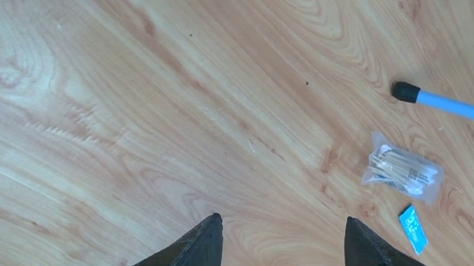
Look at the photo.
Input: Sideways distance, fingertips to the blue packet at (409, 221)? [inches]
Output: 6.2 inches right.
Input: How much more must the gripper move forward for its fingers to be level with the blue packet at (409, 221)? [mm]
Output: 175 millimetres.
